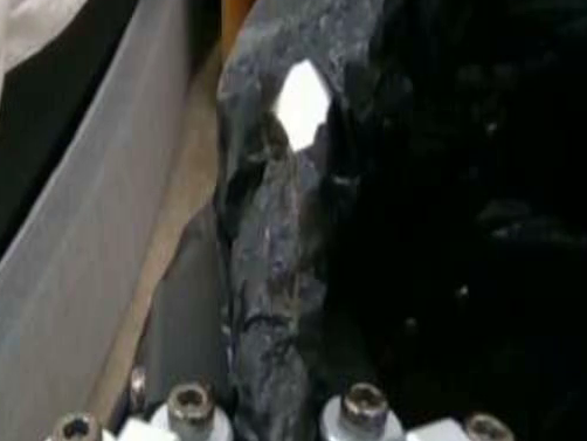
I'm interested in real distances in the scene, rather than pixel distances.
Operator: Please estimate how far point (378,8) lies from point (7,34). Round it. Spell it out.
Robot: Thirteen inches
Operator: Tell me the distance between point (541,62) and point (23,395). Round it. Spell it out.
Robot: Seventeen inches
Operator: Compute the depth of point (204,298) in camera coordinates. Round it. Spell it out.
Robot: Four inches
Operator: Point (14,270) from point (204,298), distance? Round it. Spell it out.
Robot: Seventeen inches
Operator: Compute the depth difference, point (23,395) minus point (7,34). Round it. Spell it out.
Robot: Four inches
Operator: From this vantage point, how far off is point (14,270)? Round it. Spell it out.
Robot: Nineteen inches
